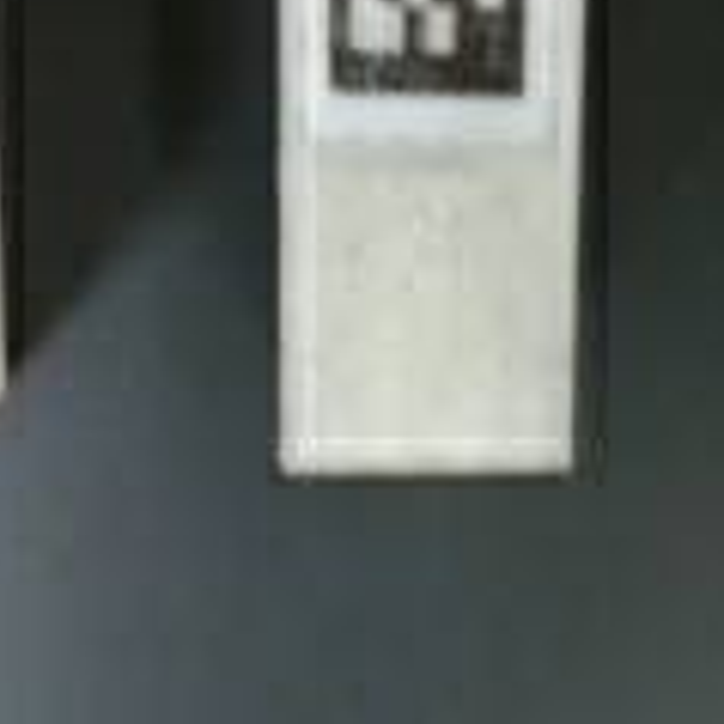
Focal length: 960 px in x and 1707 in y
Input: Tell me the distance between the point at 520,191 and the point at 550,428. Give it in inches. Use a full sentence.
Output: The point at 550,428 lies at a distance from the point at 520,191 of about 0.6 in.
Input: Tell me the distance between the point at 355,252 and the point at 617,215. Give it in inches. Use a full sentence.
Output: The point at 617,215 lies at a distance from the point at 355,252 of about 1.9 in.
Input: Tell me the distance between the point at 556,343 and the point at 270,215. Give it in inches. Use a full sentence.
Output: The point at 270,215 lies at a distance from the point at 556,343 of about 1.7 in.
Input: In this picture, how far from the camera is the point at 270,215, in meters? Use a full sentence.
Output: From the lens, the point at 270,215 is about 0.126 m away.
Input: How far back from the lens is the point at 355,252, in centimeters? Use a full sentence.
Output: Along the camera's viewing axis, the point at 355,252 is 9.6 cm out.
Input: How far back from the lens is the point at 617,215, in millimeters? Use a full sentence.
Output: The camera sees the point at 617,215 at a depth of 129 mm.
